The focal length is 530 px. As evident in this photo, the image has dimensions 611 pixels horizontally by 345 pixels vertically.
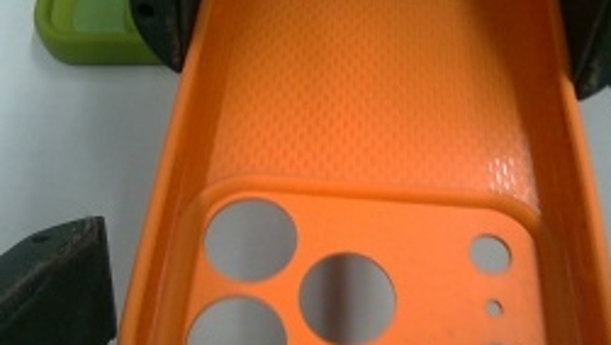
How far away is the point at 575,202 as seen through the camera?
88 millimetres

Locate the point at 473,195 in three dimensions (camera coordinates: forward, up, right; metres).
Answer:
(0.095, -0.004, 0.030)

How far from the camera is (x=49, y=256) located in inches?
2.71

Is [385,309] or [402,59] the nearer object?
[402,59]

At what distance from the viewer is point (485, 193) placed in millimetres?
95

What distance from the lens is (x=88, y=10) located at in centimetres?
20.8

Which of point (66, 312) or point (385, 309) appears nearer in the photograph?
point (66, 312)

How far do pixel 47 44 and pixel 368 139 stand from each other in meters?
0.154

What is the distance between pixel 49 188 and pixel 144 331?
126mm

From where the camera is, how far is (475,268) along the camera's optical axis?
0.088m

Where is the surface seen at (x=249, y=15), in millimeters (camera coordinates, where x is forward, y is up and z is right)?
(114, 33, -12)

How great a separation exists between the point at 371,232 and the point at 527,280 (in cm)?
2.7

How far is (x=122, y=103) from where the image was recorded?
20.2 cm

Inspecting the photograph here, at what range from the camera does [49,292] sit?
6.7 centimetres

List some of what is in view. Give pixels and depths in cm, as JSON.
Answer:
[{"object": "green phone case", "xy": [79, 3], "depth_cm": 20.9}]

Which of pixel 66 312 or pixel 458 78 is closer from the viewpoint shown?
pixel 66 312

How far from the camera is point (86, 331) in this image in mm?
76

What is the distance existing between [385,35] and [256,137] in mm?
37
